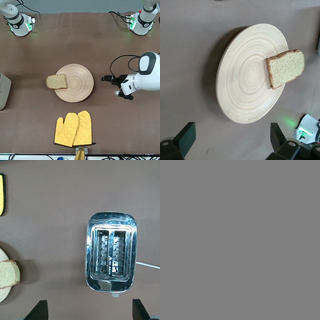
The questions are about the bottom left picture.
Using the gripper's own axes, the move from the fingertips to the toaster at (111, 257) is 0.051 m to the right, 0.005 m up and 0.276 m forward.
